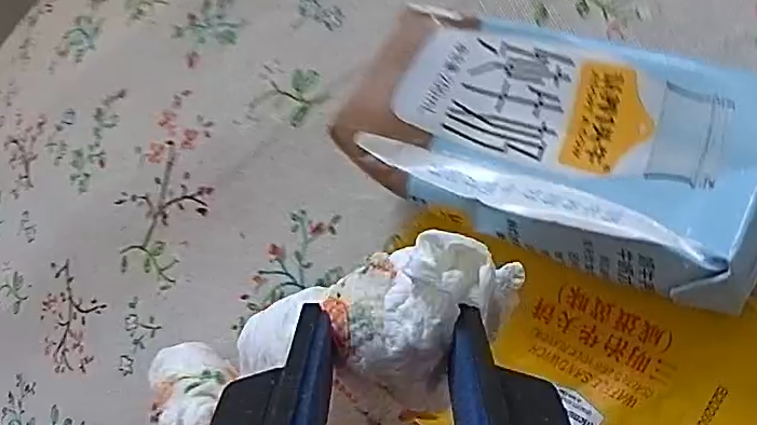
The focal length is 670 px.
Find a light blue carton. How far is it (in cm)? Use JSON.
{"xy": [646, 167], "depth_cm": 14.3}
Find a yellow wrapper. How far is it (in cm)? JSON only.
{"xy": [712, 396], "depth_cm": 13.9}
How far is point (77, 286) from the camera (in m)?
0.28
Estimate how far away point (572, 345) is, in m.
0.16
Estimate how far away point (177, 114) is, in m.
0.28
